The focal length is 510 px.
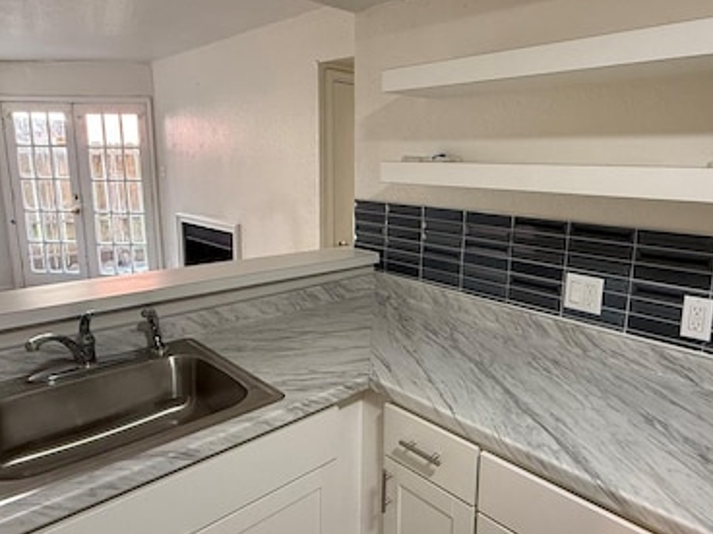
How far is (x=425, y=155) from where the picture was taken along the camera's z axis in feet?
5.89

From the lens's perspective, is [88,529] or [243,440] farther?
[243,440]

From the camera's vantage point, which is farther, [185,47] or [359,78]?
[185,47]

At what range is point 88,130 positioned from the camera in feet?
17.3

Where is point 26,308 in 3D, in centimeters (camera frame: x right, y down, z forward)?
(-81, 10, 132)

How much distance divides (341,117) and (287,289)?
168 cm

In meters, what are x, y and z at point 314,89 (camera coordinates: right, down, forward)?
(-0.24, -1.07, 3.07)

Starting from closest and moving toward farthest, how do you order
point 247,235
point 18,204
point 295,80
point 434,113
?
point 434,113 → point 295,80 → point 247,235 → point 18,204

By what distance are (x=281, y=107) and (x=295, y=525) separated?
2714 mm

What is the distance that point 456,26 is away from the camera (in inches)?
64.2

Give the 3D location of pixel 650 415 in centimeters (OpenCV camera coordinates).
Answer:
(65, 33, 110)

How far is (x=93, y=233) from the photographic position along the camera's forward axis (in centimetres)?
558

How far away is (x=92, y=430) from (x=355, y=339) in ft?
2.41

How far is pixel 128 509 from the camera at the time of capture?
3.20ft

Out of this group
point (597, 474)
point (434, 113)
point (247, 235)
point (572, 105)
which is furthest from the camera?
point (247, 235)

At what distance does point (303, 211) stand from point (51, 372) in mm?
2147

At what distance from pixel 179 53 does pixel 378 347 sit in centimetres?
399

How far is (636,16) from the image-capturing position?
4.03ft

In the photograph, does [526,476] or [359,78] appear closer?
[526,476]

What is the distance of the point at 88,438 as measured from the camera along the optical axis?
4.40ft

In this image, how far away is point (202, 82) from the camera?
4.26 meters

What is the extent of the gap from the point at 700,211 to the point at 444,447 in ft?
2.73

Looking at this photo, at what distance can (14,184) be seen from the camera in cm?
546
